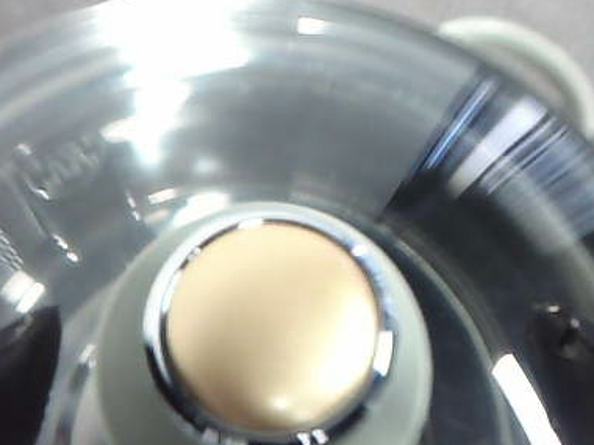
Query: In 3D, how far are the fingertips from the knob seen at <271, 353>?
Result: 0.8 centimetres
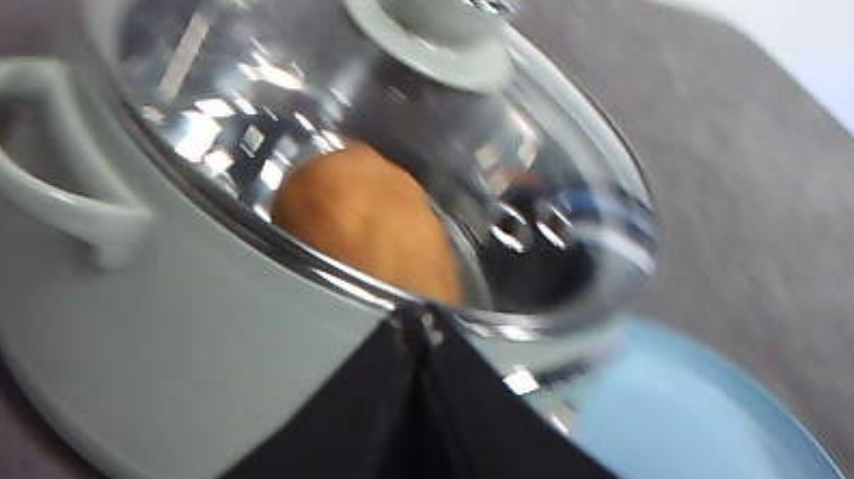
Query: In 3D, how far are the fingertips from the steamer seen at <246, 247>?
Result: 14.7 centimetres
